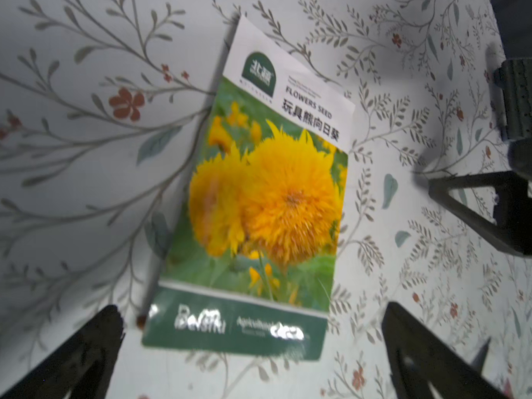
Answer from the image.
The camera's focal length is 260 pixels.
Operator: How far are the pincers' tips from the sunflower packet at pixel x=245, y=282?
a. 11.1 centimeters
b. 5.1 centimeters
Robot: b
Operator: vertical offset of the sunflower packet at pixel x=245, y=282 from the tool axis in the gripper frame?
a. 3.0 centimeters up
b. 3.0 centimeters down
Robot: b
